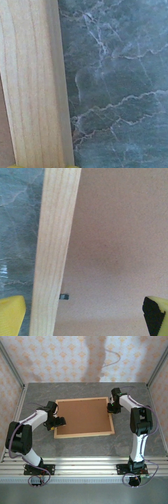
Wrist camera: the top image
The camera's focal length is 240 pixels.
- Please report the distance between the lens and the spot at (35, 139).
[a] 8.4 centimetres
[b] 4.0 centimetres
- a
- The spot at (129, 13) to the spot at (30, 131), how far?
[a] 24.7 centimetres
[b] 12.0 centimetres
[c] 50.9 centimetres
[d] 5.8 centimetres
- d
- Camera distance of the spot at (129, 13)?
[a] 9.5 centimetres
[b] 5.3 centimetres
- a
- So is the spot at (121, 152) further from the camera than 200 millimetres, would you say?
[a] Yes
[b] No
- b
